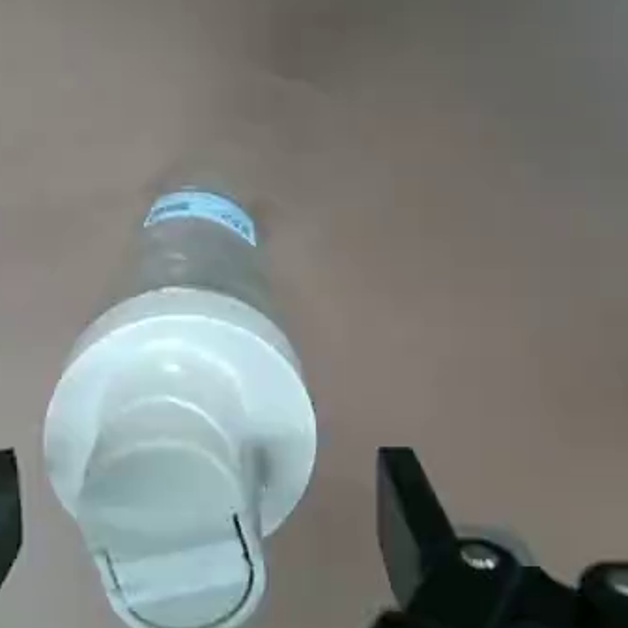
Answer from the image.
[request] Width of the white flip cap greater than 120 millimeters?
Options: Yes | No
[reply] No
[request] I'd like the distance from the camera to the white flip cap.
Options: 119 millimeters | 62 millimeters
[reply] 119 millimeters
